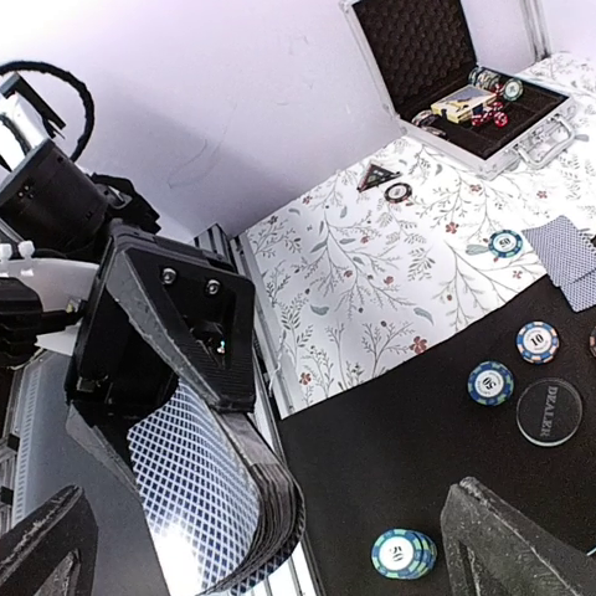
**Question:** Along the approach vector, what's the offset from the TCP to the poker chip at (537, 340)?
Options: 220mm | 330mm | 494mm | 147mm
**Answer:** 220mm

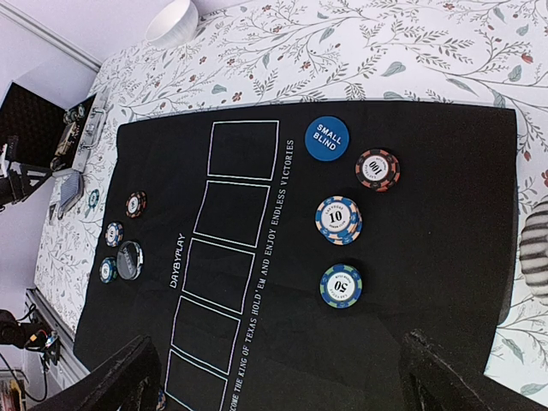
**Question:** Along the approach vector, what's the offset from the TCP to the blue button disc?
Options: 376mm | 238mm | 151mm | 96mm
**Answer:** 238mm

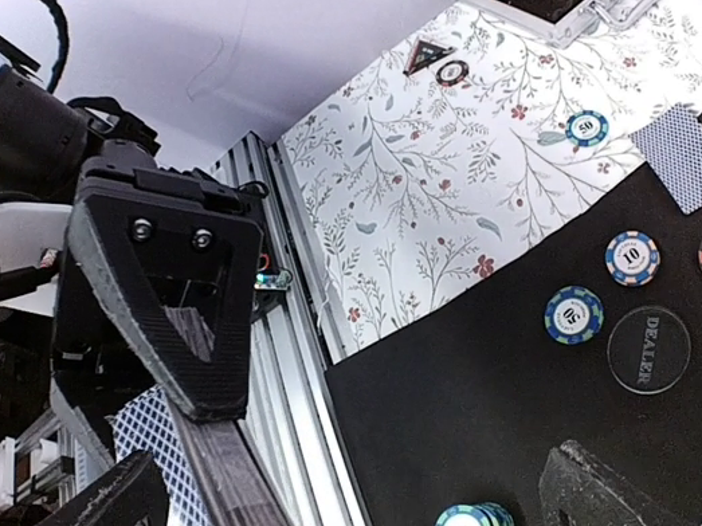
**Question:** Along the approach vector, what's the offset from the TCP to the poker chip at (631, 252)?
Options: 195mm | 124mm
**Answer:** 195mm

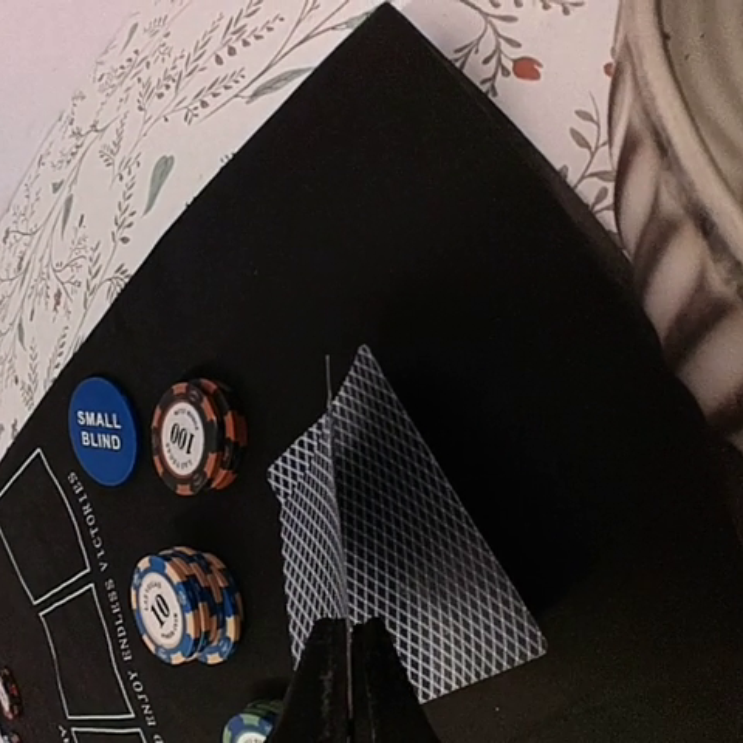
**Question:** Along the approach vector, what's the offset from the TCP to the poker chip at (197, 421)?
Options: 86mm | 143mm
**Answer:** 86mm

